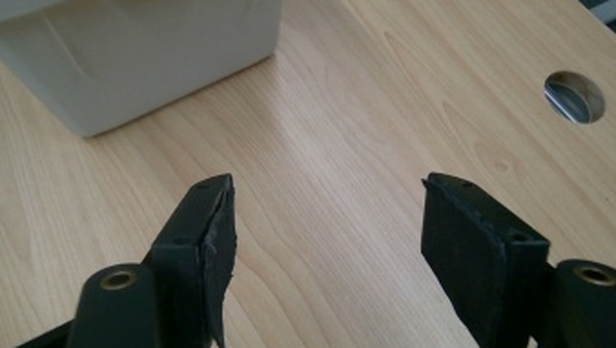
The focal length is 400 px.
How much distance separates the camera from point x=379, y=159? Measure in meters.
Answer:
About 0.275 m from the camera.
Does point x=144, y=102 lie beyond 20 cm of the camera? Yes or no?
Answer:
yes
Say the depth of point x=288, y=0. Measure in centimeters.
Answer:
About 32.4 cm.
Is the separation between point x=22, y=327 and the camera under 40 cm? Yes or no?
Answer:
yes
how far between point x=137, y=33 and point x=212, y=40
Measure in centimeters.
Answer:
~4.9 cm
